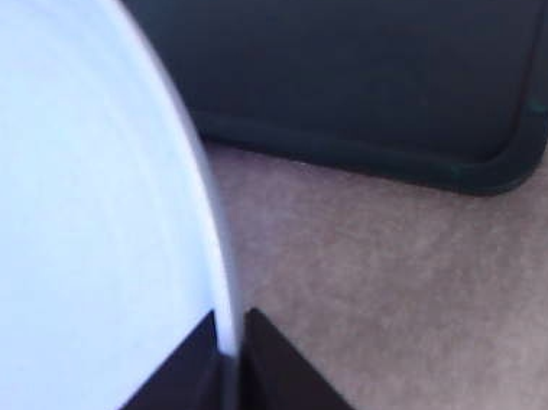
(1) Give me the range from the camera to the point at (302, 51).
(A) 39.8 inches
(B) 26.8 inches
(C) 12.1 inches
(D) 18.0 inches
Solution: C
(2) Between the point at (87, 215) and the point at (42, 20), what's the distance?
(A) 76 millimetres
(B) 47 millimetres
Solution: B
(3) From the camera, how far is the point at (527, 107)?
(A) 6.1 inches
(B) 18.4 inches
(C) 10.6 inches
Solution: C
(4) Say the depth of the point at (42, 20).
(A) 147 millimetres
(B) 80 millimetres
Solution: A
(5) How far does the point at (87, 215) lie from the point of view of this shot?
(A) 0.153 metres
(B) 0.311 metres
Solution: A
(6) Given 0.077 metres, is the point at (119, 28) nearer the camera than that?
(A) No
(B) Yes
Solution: A
